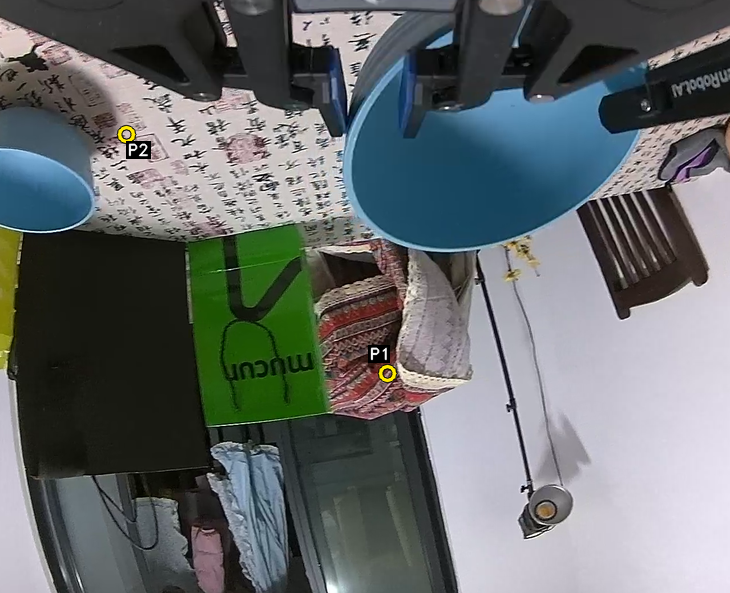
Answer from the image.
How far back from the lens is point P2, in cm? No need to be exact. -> 35
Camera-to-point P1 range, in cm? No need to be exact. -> 114
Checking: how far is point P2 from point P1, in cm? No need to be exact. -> 92
